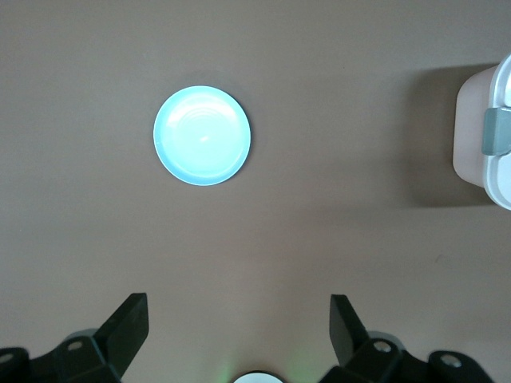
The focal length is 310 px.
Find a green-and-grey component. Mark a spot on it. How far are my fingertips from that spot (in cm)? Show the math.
Where the fingertips would meet: at (238, 311), depth ≈ 16.4 cm
Green-and-grey component: at (497, 117), depth ≈ 41.4 cm
Ahead = object depth − fingertip depth = 41.4 − 16.4 = 25.0 cm
Right of the fingertips ≈ 33.4 cm
Down from the fingertips ≈ -16.7 cm
Straight-line distance = √(ahead² + right² + down²) = √(25.0² + 33.4² + (-16.7)²) = 44.9 cm
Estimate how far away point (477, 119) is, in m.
0.47
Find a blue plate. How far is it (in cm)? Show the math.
Position in the image: (201, 124)
Edges: (202, 86), (202, 185)
Apparent size = 185 − 86 = 99 px
Physical size ≈ 18.3 cm
Distance = focal length × physical size / apparent size = 310 × 18.3 / 99 = 57.3 cm
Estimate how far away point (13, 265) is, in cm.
67.9
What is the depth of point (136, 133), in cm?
60.2
